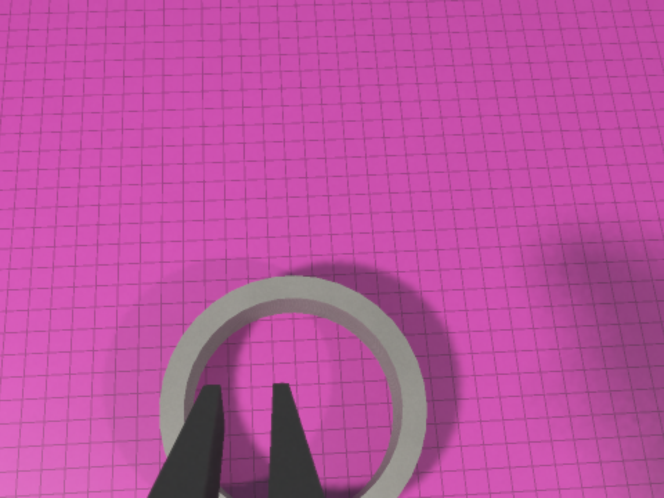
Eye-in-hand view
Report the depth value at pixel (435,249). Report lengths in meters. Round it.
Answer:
0.29 meters
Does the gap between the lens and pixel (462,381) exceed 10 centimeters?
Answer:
yes
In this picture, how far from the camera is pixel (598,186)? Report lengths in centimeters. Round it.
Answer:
30 centimeters
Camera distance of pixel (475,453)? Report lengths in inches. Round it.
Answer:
11 inches
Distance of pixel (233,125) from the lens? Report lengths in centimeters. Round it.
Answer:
30 centimeters
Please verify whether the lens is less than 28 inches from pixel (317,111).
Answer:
yes
